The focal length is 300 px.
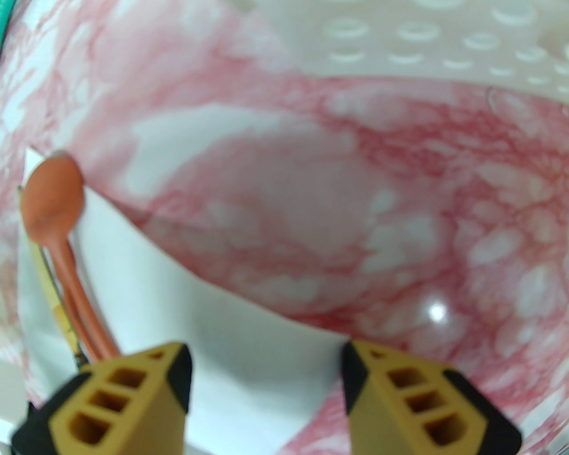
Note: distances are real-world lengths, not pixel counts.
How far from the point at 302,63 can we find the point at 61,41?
0.487 ft

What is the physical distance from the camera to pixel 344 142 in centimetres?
8.5

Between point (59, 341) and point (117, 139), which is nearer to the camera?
point (117, 139)

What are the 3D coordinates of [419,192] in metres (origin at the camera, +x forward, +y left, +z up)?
(0.081, -0.046, 0.006)

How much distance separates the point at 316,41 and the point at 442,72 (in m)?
0.04

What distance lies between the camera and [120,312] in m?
0.12

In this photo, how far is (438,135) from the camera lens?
7.7cm

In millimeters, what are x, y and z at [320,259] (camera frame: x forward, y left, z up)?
(91, -17, -14)

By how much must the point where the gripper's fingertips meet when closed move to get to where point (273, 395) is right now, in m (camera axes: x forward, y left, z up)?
(0.012, 0.000, -0.024)

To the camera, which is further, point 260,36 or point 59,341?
point 59,341

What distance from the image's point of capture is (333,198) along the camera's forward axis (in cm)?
8.8

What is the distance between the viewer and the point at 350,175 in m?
0.09

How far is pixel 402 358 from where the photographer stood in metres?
0.07

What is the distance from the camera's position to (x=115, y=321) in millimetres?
118

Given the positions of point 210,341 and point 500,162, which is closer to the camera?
point 500,162

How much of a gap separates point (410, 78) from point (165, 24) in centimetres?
9.6

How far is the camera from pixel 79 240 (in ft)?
0.39

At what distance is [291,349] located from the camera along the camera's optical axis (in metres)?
0.10

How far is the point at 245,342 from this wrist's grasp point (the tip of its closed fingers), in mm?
16

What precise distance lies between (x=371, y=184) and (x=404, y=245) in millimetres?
22

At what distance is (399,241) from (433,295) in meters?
0.02

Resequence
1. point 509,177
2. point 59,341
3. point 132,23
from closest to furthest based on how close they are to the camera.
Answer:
point 509,177 → point 132,23 → point 59,341

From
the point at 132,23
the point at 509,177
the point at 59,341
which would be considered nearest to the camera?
the point at 509,177

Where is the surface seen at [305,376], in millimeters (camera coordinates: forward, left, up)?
(98, -14, -61)

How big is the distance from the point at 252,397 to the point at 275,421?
0.02m

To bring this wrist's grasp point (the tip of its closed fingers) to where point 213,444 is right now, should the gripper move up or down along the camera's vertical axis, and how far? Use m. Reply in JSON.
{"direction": "down", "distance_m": 0.072}

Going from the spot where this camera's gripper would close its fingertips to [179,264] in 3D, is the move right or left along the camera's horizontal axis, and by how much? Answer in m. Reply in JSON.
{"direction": "left", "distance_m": 0.035}
